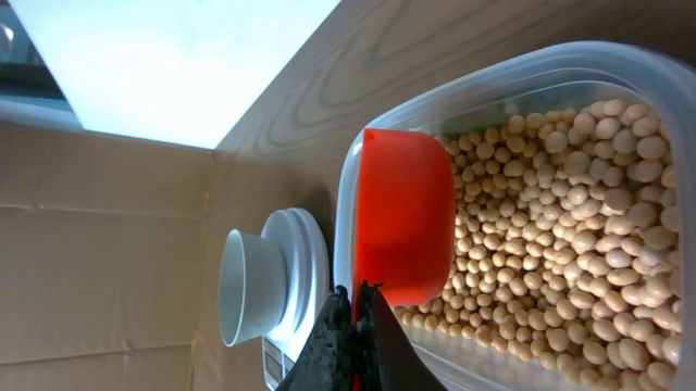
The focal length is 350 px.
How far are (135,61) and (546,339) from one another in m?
0.684

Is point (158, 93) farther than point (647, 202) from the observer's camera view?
Yes

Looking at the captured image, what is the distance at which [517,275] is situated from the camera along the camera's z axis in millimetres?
148

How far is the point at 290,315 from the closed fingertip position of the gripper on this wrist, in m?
0.268

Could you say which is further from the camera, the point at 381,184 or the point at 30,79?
the point at 30,79

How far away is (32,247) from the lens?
89.7 cm

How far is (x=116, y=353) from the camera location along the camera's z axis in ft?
3.155

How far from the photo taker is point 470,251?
0.524ft

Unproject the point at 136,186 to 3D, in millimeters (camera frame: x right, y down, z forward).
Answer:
(-605, -21, 1020)

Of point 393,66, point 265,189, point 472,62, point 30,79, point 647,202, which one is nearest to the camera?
point 647,202

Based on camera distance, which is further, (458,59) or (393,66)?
(393,66)

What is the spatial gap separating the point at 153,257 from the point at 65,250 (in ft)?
0.692

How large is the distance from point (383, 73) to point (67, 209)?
1006mm

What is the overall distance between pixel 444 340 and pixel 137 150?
3.631 feet

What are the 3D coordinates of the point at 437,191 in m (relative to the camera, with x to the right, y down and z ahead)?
(0.030, -0.001, 0.113)

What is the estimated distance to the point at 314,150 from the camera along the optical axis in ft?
1.404

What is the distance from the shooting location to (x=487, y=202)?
6.16 inches

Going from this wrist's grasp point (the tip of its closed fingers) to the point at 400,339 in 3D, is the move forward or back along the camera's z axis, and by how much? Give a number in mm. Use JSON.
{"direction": "back", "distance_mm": 26}

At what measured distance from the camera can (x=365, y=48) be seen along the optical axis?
1.130 ft

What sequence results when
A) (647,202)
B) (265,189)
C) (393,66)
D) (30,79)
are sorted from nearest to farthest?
(647,202)
(393,66)
(265,189)
(30,79)

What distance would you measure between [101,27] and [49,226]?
0.682 metres

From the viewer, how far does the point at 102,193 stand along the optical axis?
3.212ft

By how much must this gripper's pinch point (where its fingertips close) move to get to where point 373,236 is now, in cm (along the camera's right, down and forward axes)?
(0.9, -2.2, 1.1)

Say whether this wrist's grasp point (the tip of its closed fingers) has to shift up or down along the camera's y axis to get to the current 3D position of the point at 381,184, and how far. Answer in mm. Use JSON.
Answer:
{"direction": "up", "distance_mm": 38}

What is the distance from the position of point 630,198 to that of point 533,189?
0.035 metres

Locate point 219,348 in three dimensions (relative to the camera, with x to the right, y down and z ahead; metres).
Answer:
(-0.276, 0.341, 0.774)

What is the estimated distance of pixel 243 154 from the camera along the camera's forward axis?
2.513ft
